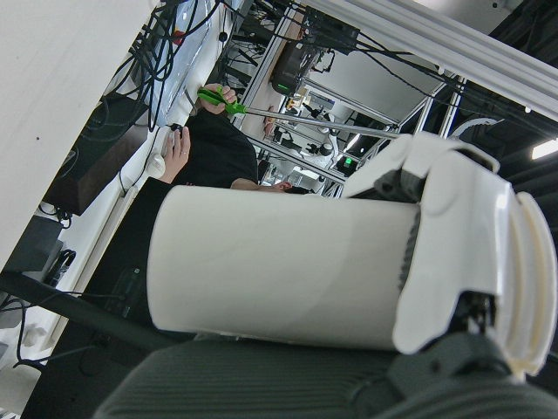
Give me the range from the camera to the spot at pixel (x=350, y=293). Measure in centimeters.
13.0
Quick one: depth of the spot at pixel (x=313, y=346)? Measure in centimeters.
12.4
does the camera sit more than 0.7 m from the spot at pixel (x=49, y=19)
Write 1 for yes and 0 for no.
0
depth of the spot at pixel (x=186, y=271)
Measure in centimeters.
13.5
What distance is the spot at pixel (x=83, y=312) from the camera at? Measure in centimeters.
61.1
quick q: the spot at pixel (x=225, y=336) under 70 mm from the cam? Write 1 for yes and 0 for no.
0
